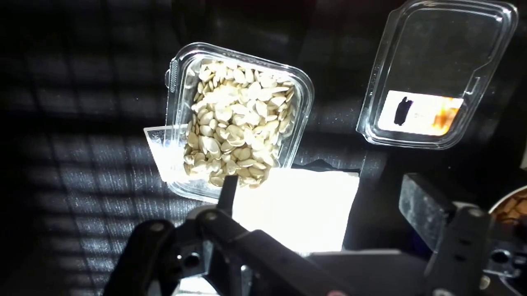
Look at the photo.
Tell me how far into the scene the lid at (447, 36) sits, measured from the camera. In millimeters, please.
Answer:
331 millimeters.
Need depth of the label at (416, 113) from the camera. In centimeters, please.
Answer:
38.0 centimeters.
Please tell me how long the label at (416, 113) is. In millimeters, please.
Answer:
92 millimeters.
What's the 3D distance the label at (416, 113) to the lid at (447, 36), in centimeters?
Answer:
9.3 centimeters.
